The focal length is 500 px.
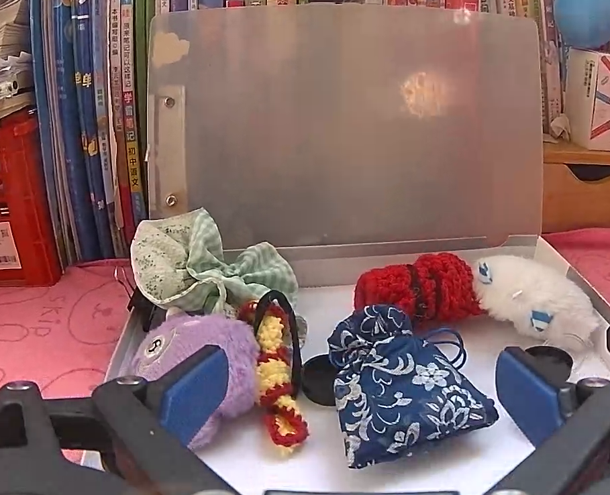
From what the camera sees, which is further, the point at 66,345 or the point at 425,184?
the point at 425,184

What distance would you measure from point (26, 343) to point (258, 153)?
0.220 meters

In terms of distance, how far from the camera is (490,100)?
1.205ft

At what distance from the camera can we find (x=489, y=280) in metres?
0.300

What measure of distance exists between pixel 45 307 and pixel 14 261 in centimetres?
6.2

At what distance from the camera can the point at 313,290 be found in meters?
0.366

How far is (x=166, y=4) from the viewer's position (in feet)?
1.137

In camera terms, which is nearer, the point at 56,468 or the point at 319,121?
the point at 56,468

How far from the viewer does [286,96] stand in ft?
1.196

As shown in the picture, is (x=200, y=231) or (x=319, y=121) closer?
(x=200, y=231)

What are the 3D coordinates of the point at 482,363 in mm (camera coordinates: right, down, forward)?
(106, 71, 285)

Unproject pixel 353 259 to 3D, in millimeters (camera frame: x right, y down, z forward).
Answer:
(36, 8, 365)

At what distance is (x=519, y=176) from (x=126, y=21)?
1.094ft

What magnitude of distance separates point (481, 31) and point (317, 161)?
169mm

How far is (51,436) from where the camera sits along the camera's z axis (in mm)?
76

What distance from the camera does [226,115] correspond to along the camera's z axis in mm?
362

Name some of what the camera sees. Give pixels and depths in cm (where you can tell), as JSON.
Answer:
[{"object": "purple plush", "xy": [236, 365]}, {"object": "green bow", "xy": [190, 262], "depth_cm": 30.2}, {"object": "yellow-red crochet strip", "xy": [280, 373], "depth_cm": 25.9}, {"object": "blue pouch", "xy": [404, 393], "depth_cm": 22.8}]

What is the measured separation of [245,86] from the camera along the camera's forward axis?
361 mm
